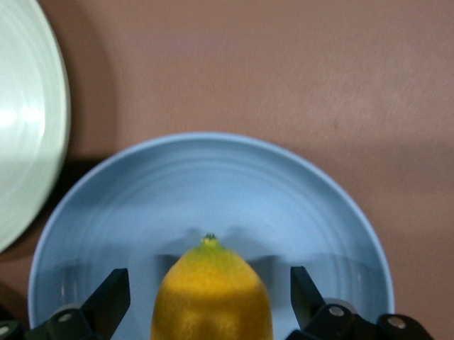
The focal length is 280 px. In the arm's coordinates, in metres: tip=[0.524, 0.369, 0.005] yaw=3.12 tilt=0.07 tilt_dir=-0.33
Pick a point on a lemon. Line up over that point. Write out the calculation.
Lemon: pixel (211, 290)
Spot straight below the gripper: (210, 270)
Gap right in the picture ≈ 0.006 m
Gap up in the picture ≈ 0.011 m, after correcting for the viewing angle (in raw pixels, the point is below the landing spot)
Picture right, in the arm's axes = (cos(yaw), sin(yaw)) = (cos(3.12), sin(3.12)) = (-1.000, 0.022)
Picture up, in the arm's axes = (-sin(yaw), cos(yaw)) = (-0.022, -1.000)
Move = gap right · picture right + gap up · picture up = 0.006 · (-1.000, 0.022) + 0.011 · (-0.022, -1.000) = (-0.006, -0.011) m
Target = tip + move = (0.524, 0.369) + (-0.006, -0.011) = (0.518, 0.358) m
Distance to move = √((-0.006)² + (-0.011)²) = 0.013 m
Lined up already (within 0.02 m)? 0.013 < 0.02, so yes
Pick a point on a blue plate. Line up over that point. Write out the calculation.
Blue plate: pixel (213, 183)
Spot straight below the gripper: (210, 270)
Gap right in the picture ≈ 0.002 m
Gap up in the picture ≈ 0.053 m
Picture right, in the arm's axes = (cos(yaw), sin(yaw)) = (cos(3.12), sin(3.12)) = (-1.000, 0.022)
Picture up, in the arm's axes = (-sin(yaw), cos(yaw)) = (-0.022, -1.000)
Move = gap right · picture right + gap up · picture up = 0.002 · (-1.000, 0.022) + 0.053 · (-0.022, -1.000) = (-0.003, -0.053) m
Target = tip + move = (0.524, 0.369) + (-0.003, -0.053) = (0.521, 0.316) m
Distance to move = √((-0.003)² + (-0.053)²) = 0.053 m
Lined up already (within 0.02 m)? 0.053 ≥ 0.02, so no
